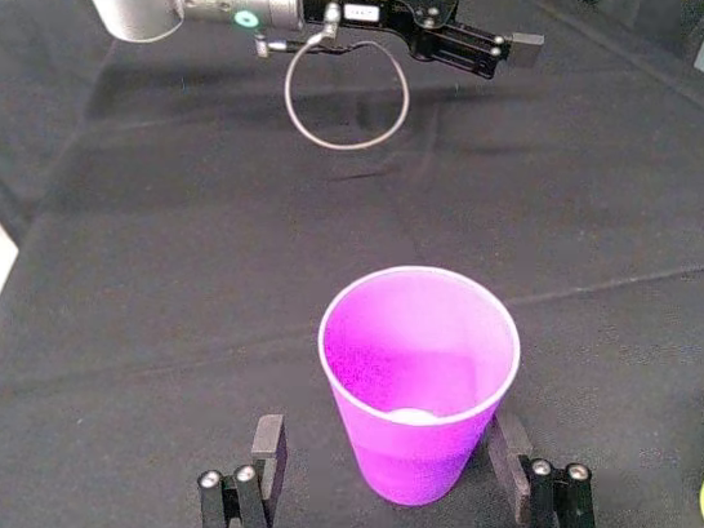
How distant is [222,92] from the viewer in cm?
48.7

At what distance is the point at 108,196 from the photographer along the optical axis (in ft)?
1.205

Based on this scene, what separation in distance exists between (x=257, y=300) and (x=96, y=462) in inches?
4.41

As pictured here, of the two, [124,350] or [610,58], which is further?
[610,58]

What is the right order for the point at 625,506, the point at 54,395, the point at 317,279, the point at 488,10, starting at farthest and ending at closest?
the point at 488,10, the point at 317,279, the point at 54,395, the point at 625,506

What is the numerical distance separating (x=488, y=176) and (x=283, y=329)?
197 millimetres

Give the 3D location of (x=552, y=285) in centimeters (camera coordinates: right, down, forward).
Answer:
(11.5, 1.3, 29.0)

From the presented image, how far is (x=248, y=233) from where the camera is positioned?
0.332 m

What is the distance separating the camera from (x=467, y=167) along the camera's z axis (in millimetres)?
383

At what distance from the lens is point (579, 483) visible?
0.145 metres

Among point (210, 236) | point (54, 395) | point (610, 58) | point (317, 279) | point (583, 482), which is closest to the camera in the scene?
point (583, 482)

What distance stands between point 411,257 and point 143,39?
0.767 feet

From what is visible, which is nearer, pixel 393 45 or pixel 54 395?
pixel 54 395

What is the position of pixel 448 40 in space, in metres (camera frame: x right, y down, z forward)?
(0.057, -0.133, 0.302)

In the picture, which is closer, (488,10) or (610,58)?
(610,58)

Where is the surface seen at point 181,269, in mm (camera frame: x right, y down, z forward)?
(-104, 3, 309)

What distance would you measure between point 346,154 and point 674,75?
0.346 meters

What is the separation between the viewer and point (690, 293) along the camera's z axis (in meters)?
0.283

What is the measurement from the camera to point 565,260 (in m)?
0.306

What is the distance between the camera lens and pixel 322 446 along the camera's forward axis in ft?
0.730

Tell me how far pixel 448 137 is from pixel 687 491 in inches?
11.61

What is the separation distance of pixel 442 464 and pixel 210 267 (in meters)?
0.193

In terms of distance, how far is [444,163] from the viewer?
0.388 m
